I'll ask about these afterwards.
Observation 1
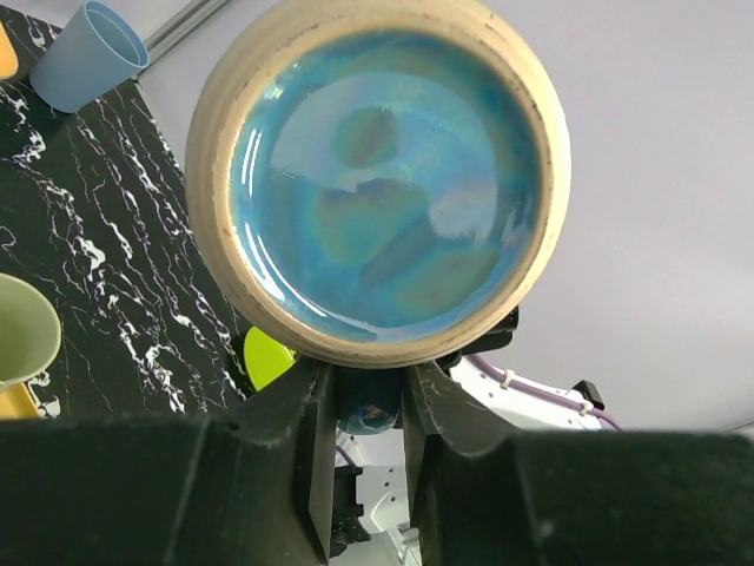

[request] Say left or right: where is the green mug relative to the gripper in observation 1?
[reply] left
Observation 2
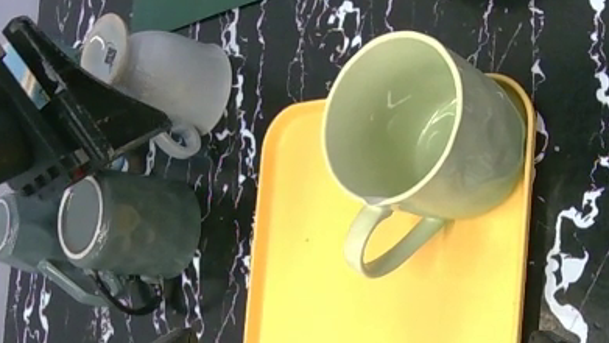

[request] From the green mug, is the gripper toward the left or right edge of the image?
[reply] left
